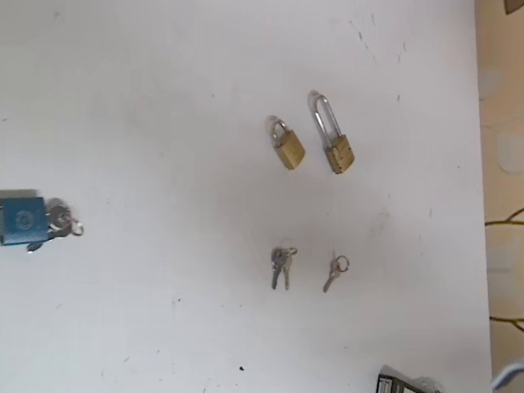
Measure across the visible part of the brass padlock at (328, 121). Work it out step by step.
Real size ≈ 7.6 cm
Edges: (319, 93), (345, 171)
Apparent size = sqrt((345 - 319)^2 + (171 - 93)^2) = 82 px
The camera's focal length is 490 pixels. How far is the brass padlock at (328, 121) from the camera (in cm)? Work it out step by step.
Distance = focal length * real size / apparent size = 490 * 7.6 / 82 = 45.4 cm
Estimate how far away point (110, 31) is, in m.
0.33
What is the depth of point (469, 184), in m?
0.70
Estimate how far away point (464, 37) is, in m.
0.73
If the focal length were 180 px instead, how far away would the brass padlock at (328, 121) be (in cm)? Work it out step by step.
Distance = focal length * real size / apparent size = 180 * 7.6 / 82 = 16.7 cm
